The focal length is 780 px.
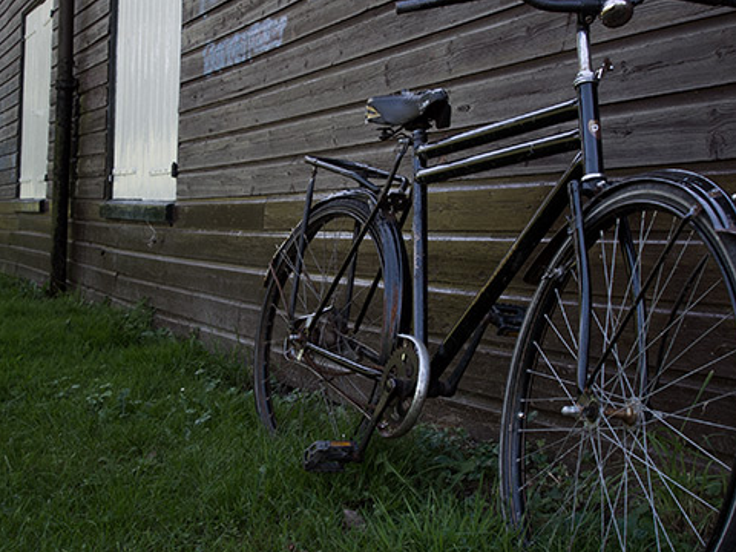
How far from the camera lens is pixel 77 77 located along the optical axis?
605 centimetres

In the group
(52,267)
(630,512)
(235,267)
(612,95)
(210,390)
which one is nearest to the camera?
(630,512)

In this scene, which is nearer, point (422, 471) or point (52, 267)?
point (422, 471)

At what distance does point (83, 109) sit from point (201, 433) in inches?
165

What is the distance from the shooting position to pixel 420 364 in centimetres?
187

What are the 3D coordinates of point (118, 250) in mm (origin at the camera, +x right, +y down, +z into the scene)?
(-1708, -173, 5217)

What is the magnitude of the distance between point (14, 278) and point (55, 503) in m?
6.10

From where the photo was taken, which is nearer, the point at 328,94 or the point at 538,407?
the point at 538,407

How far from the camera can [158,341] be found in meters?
4.07

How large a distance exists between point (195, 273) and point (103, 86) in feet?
7.32

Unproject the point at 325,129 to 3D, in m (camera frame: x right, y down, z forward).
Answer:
(-0.18, -0.60, 3.21)

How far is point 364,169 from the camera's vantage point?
7.93ft

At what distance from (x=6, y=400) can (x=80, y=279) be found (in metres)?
3.00

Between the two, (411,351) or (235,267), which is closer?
(411,351)

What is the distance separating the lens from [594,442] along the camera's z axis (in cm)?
151

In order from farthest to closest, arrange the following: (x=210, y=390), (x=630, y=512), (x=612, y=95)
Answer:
1. (x=210, y=390)
2. (x=612, y=95)
3. (x=630, y=512)

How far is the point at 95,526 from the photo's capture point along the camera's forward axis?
6.38ft

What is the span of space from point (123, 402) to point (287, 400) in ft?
2.10

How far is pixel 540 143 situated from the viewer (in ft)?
5.44

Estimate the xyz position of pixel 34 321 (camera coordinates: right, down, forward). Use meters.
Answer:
(-2.02, 0.27, 4.58)

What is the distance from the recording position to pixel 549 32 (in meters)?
2.27

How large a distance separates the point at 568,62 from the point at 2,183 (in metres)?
7.96

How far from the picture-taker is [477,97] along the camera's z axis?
2.49 metres
